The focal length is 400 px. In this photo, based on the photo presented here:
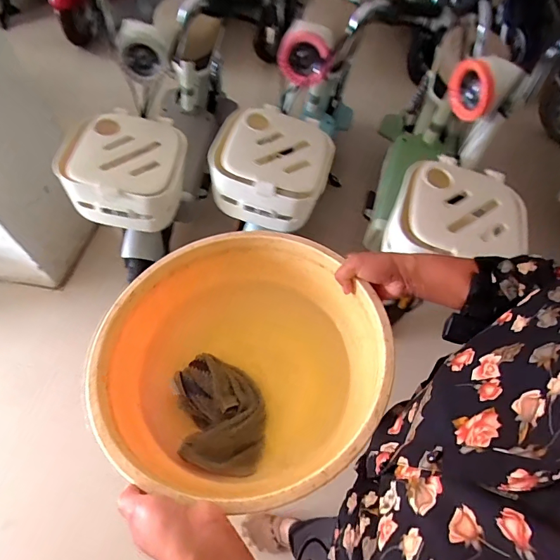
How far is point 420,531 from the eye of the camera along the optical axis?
0.25 metres

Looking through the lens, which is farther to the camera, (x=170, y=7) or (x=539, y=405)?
(x=170, y=7)

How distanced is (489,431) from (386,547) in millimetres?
104

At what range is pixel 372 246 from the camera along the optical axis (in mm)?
1501

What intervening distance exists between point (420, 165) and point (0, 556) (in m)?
1.73

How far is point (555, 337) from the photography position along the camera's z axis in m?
0.27

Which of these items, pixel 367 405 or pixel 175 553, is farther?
pixel 367 405

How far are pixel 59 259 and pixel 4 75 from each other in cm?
71.7

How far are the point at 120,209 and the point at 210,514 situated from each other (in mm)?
922

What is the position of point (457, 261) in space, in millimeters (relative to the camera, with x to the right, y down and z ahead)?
(220, -23, 497)

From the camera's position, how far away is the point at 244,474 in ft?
1.67

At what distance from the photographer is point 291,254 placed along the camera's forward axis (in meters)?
0.61

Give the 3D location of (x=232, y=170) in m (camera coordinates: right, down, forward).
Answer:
(-0.123, -0.282, 1.029)

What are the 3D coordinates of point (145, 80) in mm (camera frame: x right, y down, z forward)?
(-366, -543, 1091)

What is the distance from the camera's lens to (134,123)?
3.889ft

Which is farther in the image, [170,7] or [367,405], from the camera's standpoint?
[170,7]

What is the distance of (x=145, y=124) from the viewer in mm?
1182

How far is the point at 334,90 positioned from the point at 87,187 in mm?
1566

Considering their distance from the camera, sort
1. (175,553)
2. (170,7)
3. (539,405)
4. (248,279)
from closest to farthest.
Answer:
(539,405), (175,553), (248,279), (170,7)

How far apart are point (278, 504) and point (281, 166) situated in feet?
2.87

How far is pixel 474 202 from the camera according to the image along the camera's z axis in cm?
103.8

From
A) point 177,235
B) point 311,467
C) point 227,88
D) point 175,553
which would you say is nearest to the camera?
point 175,553

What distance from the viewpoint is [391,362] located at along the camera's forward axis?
0.46m
